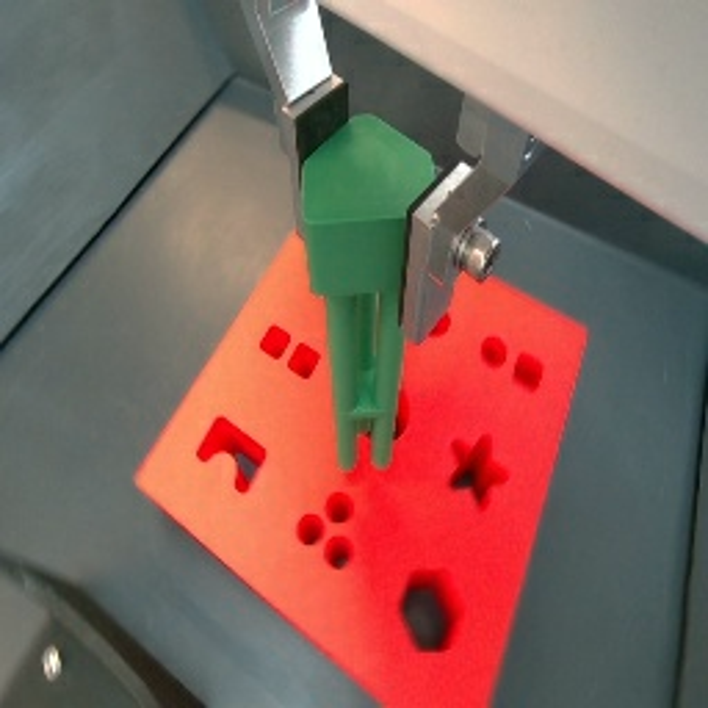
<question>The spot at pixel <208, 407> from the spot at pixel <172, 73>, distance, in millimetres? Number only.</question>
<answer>334</answer>
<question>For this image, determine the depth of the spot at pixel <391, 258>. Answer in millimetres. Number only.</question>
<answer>133</answer>
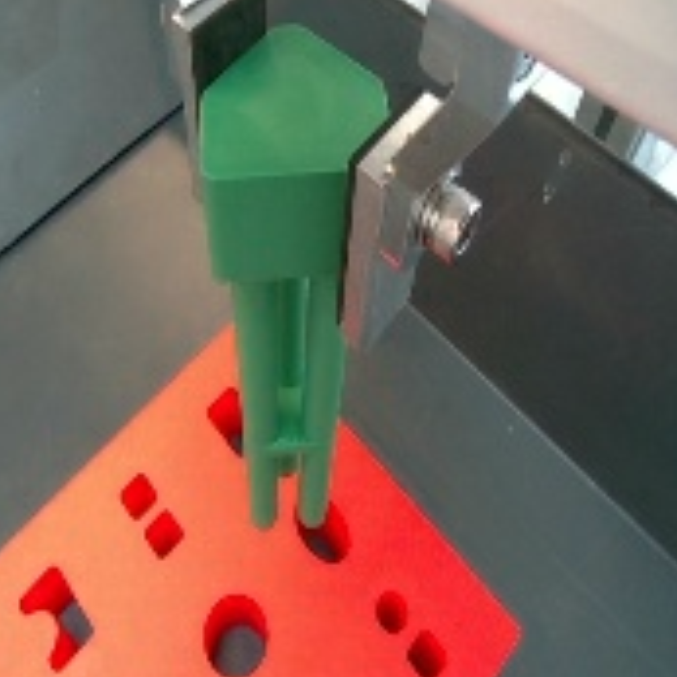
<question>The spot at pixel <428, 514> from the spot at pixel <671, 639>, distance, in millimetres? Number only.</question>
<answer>158</answer>
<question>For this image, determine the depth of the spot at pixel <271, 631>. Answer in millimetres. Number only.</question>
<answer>332</answer>
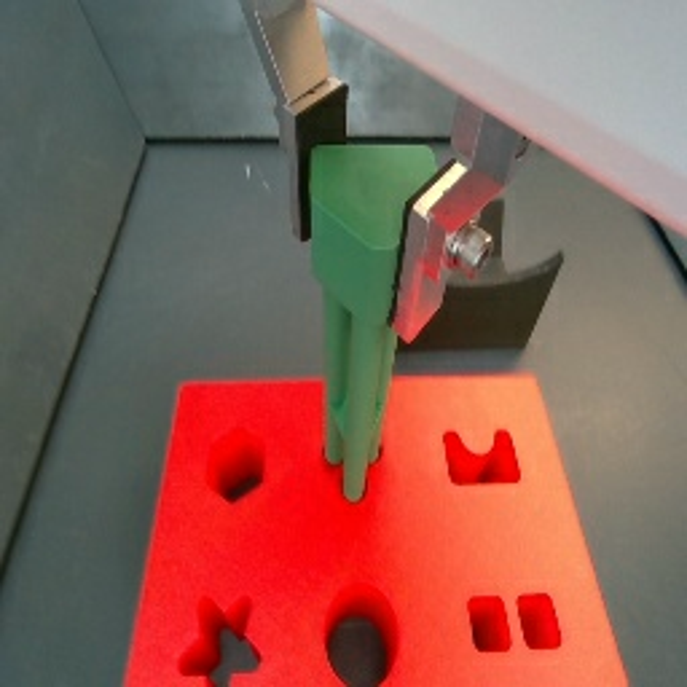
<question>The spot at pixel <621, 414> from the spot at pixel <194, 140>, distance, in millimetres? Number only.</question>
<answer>469</answer>
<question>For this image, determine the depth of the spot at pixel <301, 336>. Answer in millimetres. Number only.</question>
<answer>348</answer>
